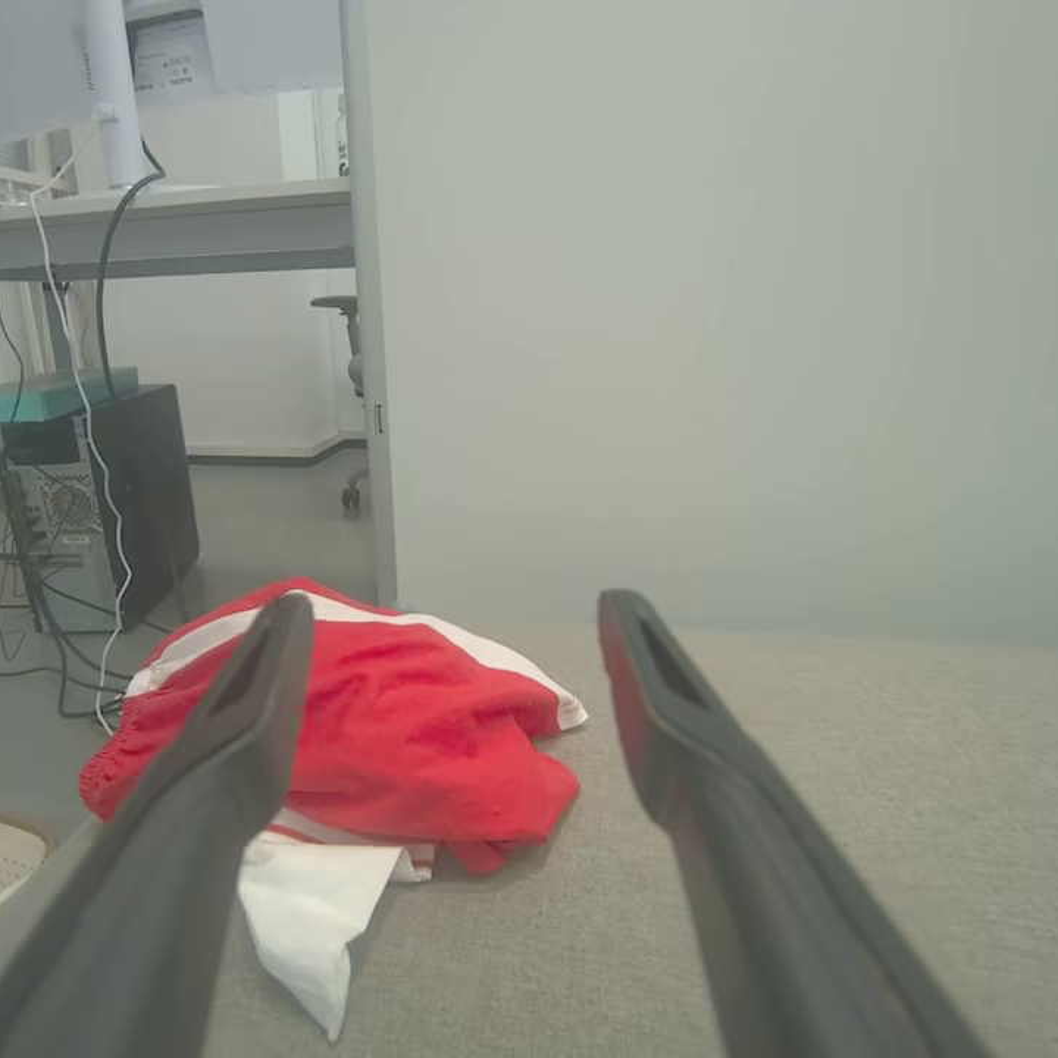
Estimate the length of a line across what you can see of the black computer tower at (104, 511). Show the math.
Physical span ~ 42.4 cm
Edge pixels: (83, 412), (129, 625)
Span in the image = sqrt((129 - 83)**2 + (625 - 412)**2) = 218 px
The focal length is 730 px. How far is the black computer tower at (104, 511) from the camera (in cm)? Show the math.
Depth = focal length * physical span / span in the image = 730 * 42.4 / 218 = 142.0 cm
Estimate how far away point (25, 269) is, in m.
1.054
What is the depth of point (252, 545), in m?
2.059
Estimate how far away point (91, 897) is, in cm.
6.1
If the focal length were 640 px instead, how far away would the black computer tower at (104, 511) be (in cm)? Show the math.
Depth = focal length * physical span / span in the image = 640 * 42.4 / 218 = 124.5 cm
